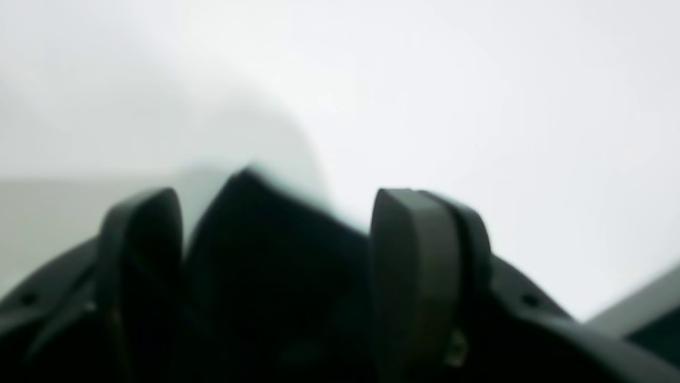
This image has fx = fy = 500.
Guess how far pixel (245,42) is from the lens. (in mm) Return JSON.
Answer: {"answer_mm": 164}
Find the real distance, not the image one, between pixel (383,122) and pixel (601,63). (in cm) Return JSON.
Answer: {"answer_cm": 8.4}
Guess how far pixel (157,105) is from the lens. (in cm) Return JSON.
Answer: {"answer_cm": 15.5}
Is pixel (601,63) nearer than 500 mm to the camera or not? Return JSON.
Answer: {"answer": true}
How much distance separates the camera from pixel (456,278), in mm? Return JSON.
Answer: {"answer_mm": 85}
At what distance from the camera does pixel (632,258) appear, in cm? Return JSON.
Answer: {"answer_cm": 19.3}
